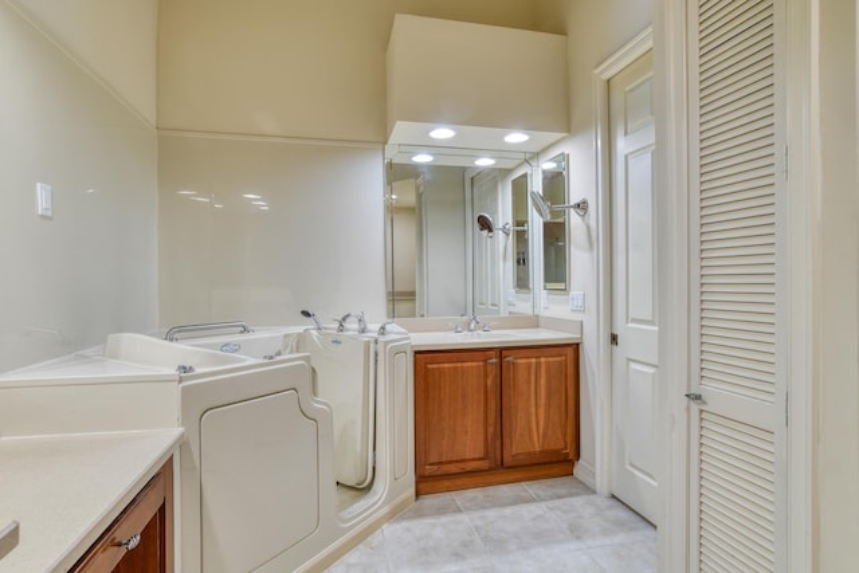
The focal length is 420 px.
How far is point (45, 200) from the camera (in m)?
1.481
